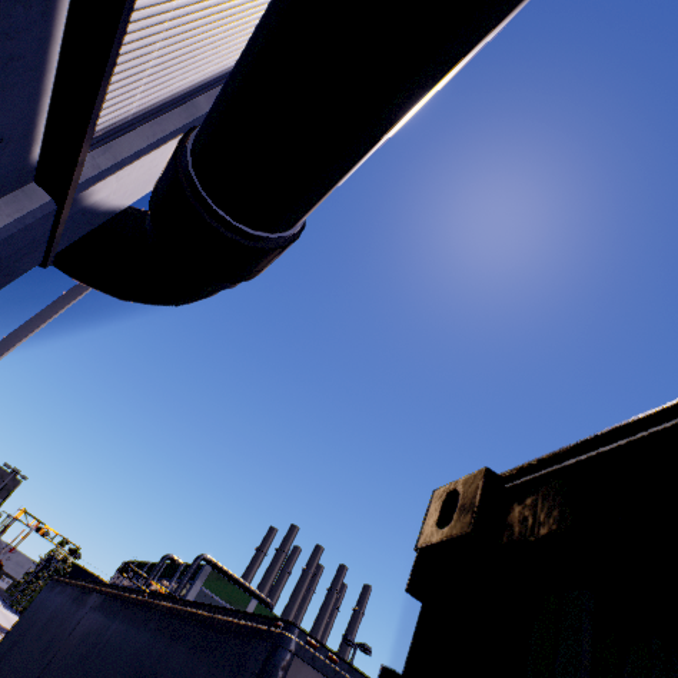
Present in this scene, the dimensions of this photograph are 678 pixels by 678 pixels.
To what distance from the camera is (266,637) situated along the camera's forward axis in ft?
15.0

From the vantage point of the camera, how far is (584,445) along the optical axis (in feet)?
2.22

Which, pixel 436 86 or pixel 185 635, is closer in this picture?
pixel 436 86

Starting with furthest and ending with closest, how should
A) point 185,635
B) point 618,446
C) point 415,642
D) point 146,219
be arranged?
point 185,635 > point 146,219 > point 415,642 > point 618,446

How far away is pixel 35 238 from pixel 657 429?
415 centimetres

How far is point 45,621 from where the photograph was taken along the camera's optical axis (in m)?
11.8

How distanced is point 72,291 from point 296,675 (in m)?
6.32

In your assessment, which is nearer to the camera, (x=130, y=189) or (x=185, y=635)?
(x=130, y=189)

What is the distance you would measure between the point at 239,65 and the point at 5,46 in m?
1.22

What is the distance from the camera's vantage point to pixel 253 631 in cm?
481

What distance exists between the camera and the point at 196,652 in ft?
17.6

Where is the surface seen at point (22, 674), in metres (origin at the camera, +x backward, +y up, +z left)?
(-9.91, -7.29, 6.86)

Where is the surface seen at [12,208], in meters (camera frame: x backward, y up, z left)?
(-3.20, 0.91, 2.27)

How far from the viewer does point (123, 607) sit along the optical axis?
8294 millimetres

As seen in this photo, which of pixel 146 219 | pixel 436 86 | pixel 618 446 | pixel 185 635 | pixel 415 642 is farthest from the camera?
pixel 185 635

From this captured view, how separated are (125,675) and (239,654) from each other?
281cm

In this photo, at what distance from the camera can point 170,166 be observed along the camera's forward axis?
139 inches

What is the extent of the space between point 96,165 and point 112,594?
906cm

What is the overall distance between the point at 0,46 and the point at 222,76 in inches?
114

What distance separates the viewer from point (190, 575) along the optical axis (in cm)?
5784

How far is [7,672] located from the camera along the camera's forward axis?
1085 centimetres

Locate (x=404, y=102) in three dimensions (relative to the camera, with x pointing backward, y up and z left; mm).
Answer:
(-2614, 1345, -373)

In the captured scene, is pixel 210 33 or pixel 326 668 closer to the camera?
pixel 210 33
